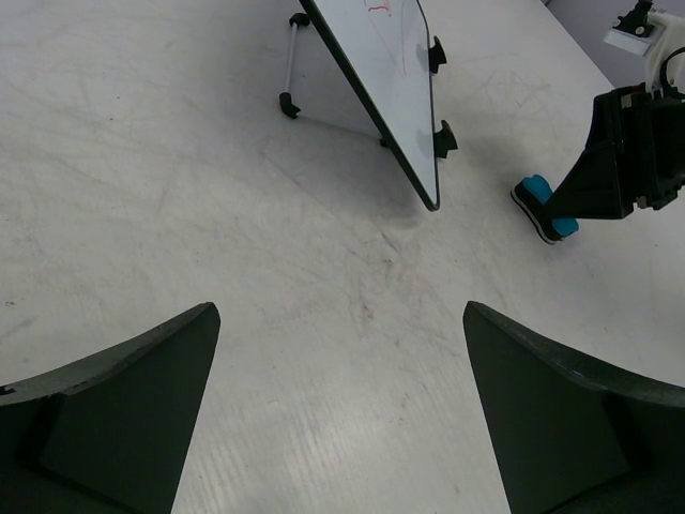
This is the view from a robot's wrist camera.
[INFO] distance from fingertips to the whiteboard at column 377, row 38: 23.4 cm
